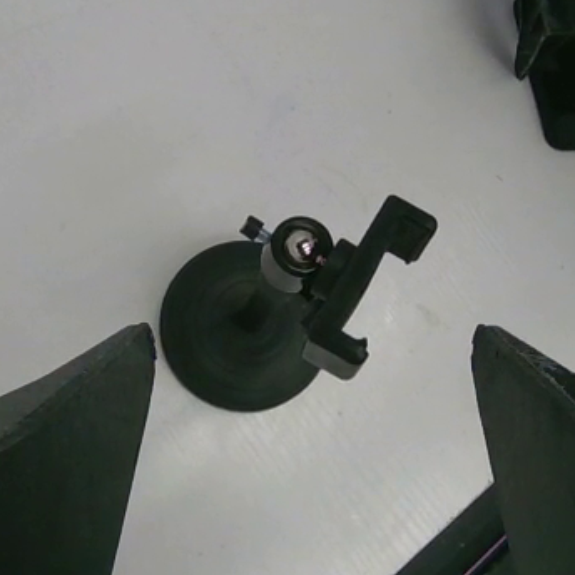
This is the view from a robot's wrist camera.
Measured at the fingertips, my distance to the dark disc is 28 centimetres.
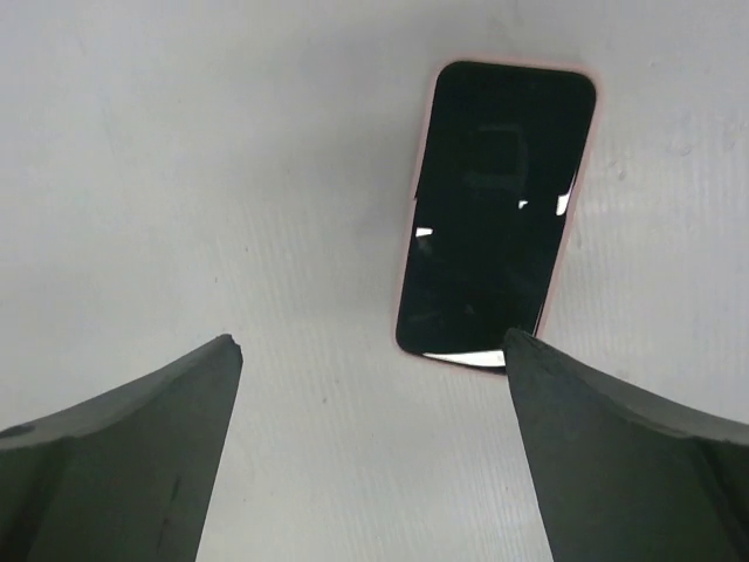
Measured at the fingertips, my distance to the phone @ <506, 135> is 13 centimetres.
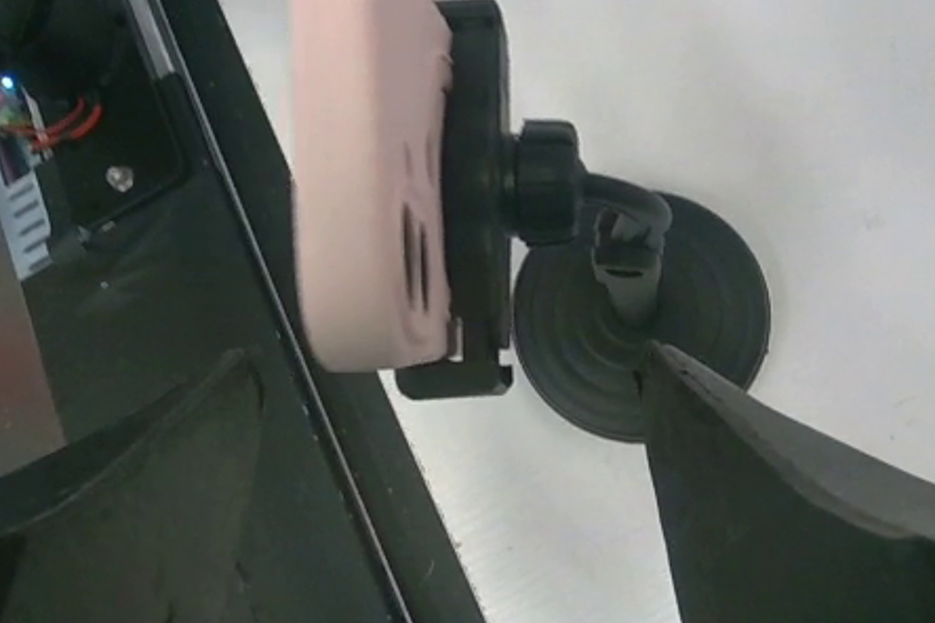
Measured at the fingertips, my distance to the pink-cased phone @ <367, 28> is 7 centimetres.
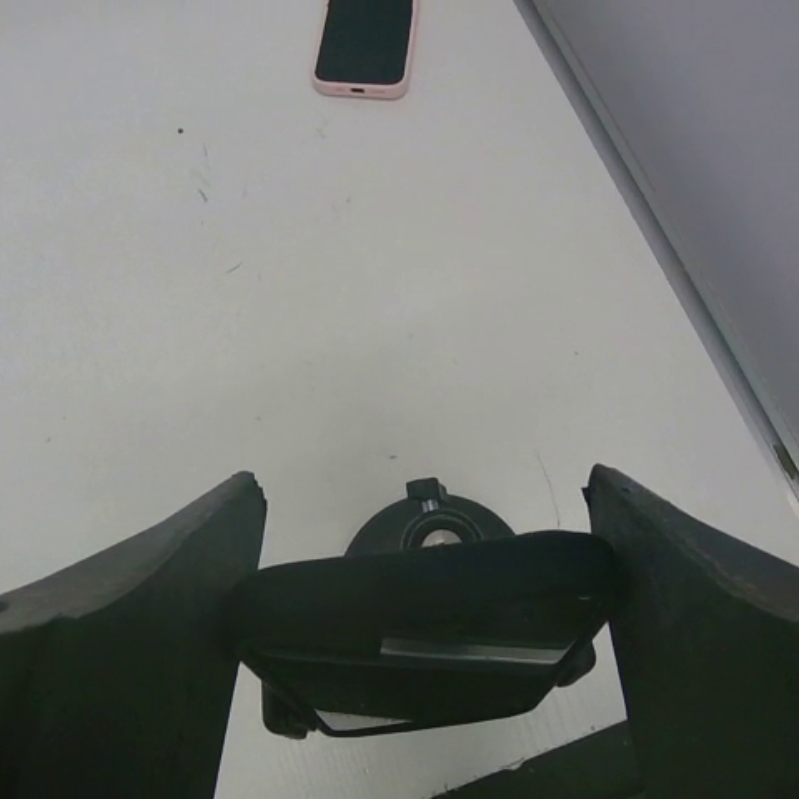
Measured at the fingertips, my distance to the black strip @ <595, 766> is 27 centimetres.
